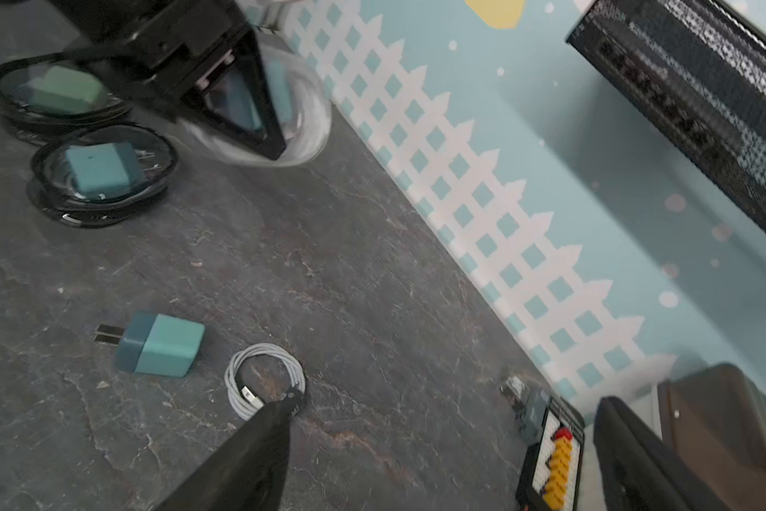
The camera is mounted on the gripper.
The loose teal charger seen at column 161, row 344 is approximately 4.3 cm in width.
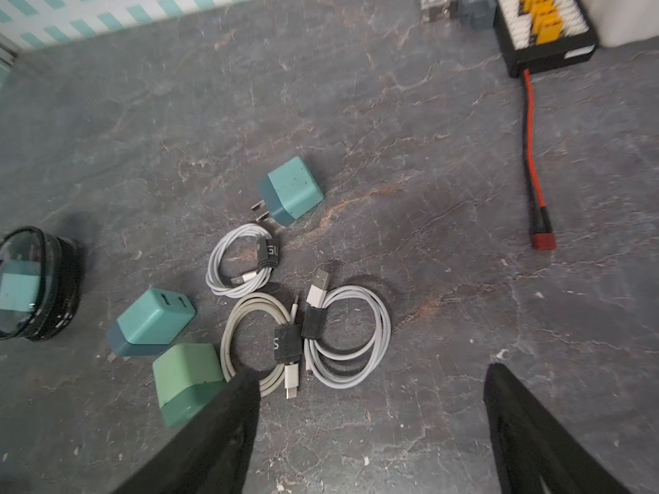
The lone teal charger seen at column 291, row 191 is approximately 4.7 cm in width.
